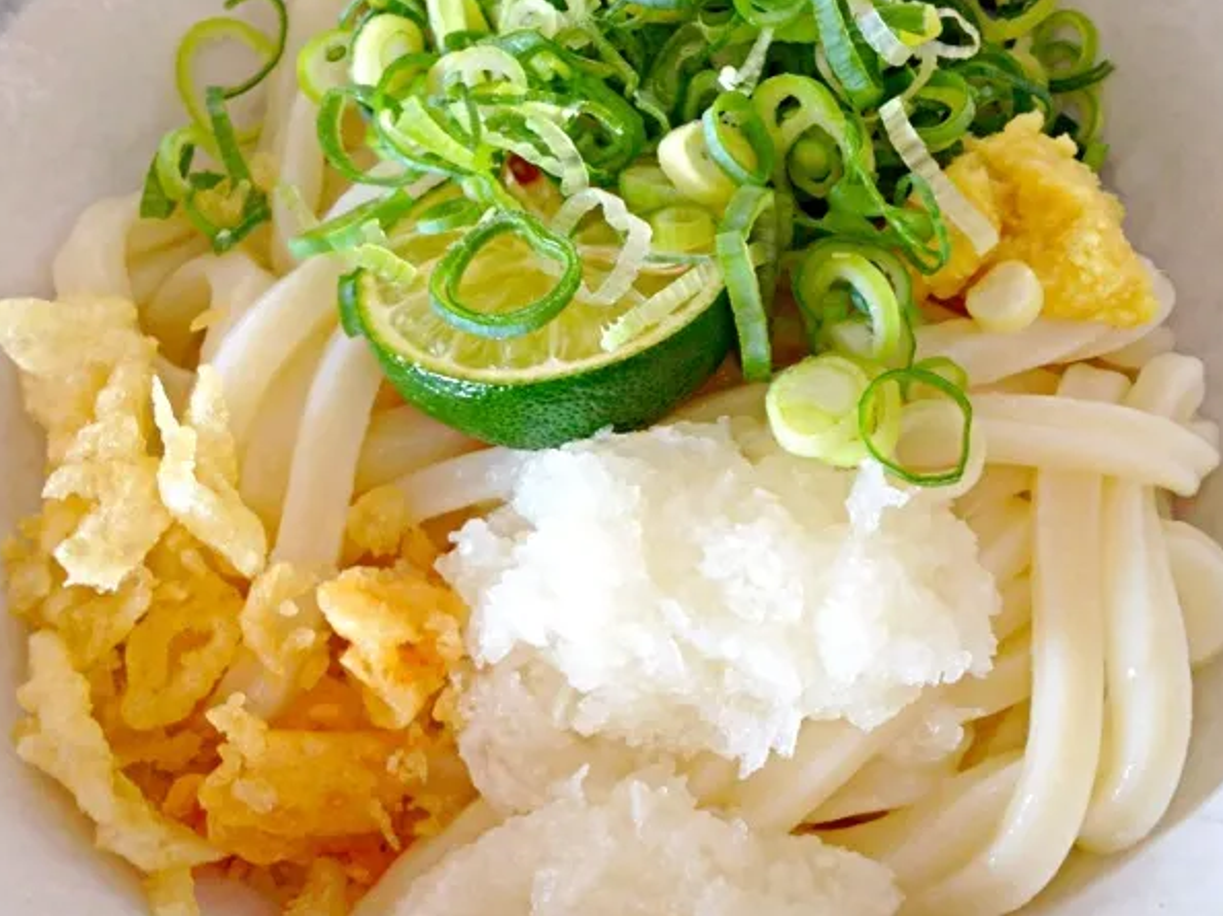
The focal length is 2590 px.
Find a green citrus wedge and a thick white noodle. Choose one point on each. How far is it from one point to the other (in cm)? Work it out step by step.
Green citrus wedge: at (550, 357), depth ≈ 29.0 cm
Thick white noodle: at (1053, 715), depth ≈ 28.6 cm
Difference in the image plane ≈ 6.8 cm
Depth difference = 29.0 - 28.6 = 0.4 cm
Total distance = √(difference in the image plane² + depth difference²) = √(6.8² + 0.4²) = 6.8 cm
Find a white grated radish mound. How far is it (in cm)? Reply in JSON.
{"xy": [721, 591], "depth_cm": 28.4}
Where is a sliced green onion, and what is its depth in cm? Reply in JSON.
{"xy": [746, 278], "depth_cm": 28.8}
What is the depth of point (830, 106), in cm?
29.1
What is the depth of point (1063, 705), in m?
0.286
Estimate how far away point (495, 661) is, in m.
0.287
